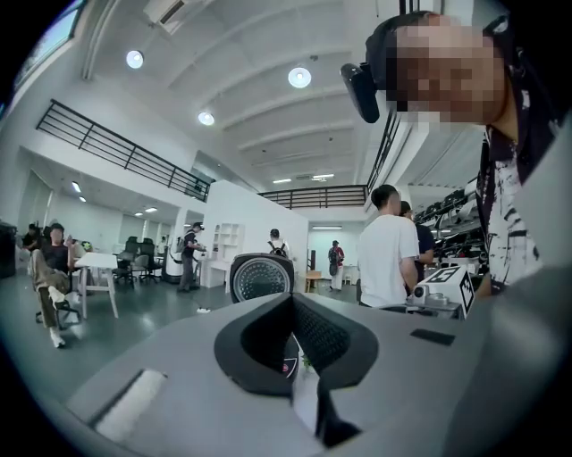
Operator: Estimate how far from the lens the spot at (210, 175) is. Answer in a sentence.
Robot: The camera sees the spot at (210, 175) at a depth of 710.4 centimetres.
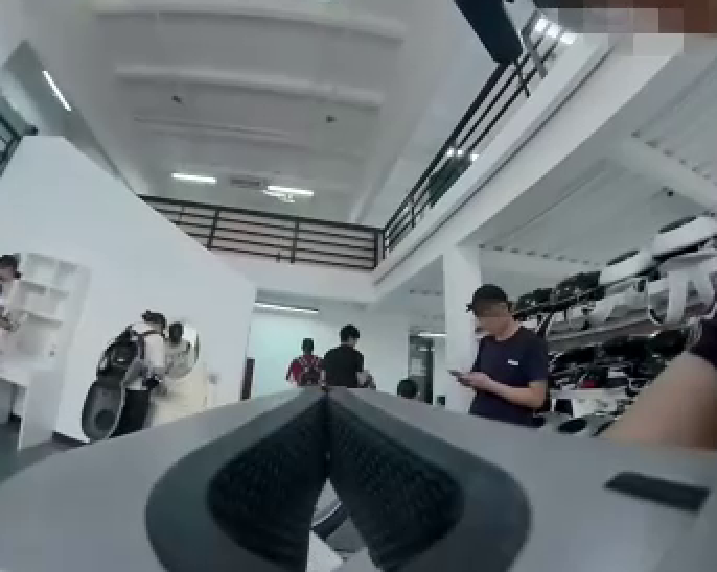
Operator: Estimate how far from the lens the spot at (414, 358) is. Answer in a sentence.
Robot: The camera sees the spot at (414, 358) at a depth of 648.6 centimetres.
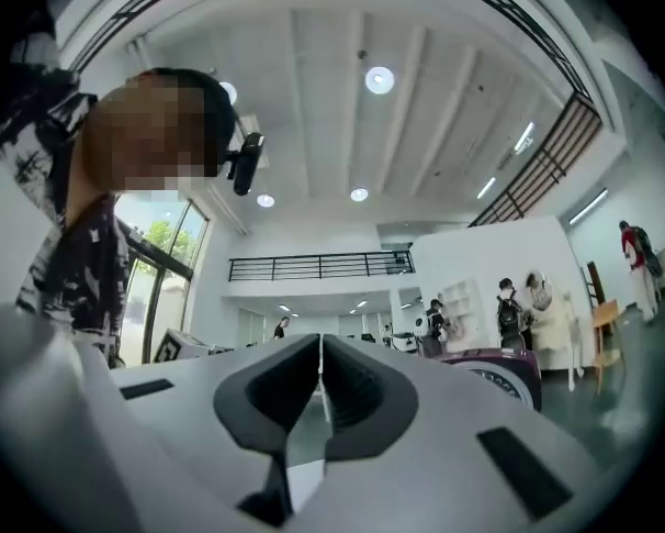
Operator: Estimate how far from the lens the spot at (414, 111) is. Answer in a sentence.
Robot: The camera sees the spot at (414, 111) at a depth of 330.2 centimetres.
